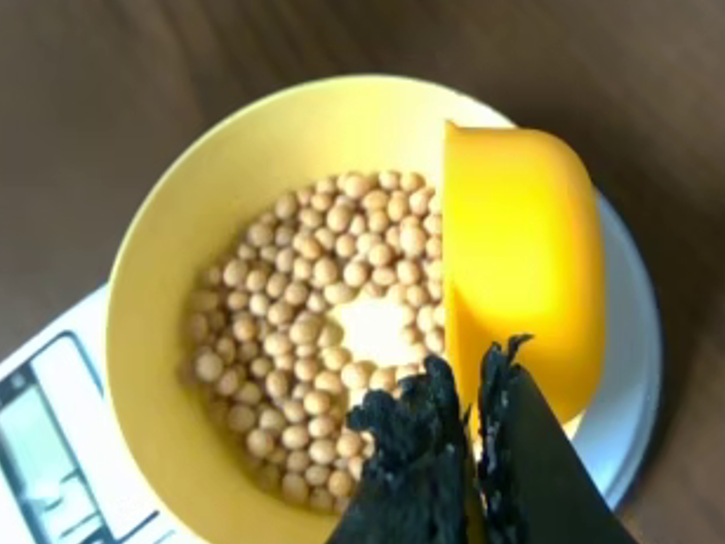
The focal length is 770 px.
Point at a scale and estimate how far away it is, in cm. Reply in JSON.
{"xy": [60, 523], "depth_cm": 22.9}
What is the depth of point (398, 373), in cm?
20.8
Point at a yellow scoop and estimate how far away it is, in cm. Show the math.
Location: (526, 272)
Edge pixels: (446, 273), (603, 273)
Span in pixels = 603 - 446 = 157 px
True span ~ 2.8 cm
Distance from the camera = focal length * true span / span in pixels = 770 * 2.8 / 157 = 13.7 cm
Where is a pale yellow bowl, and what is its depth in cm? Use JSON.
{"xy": [356, 121], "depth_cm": 21.0}
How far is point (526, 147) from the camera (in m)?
0.14
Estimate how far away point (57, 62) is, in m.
0.32
